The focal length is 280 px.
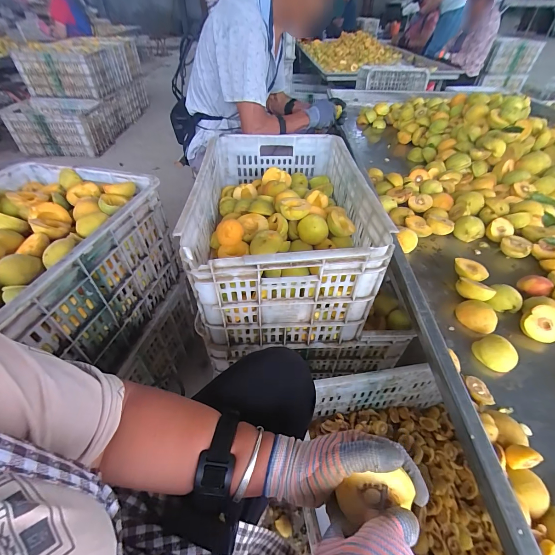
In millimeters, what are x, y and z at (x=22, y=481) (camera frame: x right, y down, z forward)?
(-146, 116, 162)

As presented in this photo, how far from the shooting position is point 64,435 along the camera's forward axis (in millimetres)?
228

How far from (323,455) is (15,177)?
2.705ft

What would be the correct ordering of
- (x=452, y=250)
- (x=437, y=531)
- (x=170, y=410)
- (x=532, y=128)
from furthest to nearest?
1. (x=532, y=128)
2. (x=452, y=250)
3. (x=437, y=531)
4. (x=170, y=410)

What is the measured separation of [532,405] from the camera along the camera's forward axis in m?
0.42

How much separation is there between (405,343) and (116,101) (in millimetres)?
2548

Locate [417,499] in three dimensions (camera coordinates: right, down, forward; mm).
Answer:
(134, 211, 271)

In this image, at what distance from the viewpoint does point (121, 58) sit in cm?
209.3

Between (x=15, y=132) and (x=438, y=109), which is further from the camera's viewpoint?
(x=15, y=132)

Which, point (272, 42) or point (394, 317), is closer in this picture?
point (394, 317)

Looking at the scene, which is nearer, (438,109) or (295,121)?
(295,121)

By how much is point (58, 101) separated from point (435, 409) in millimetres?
2671

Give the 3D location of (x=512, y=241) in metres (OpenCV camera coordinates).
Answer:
(0.552, -0.084, 0.667)

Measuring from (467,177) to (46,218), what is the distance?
1122 mm

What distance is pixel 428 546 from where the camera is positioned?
48.4 centimetres

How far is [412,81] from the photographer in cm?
165.9

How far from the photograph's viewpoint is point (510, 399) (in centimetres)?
42.2

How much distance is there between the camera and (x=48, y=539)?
15.2cm

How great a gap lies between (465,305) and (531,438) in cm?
22.5

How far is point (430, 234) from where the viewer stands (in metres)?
0.72

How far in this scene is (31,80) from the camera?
1.85m

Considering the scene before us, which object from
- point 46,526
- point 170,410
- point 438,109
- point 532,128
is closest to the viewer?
point 46,526

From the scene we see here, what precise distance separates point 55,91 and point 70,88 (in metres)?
0.11
